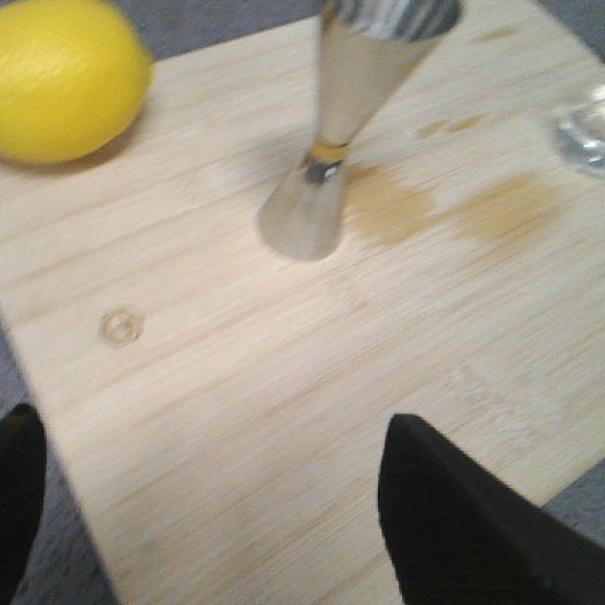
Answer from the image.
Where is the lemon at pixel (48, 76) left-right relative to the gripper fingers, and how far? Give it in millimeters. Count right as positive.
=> -65
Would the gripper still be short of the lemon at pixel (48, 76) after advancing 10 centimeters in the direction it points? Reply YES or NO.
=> YES
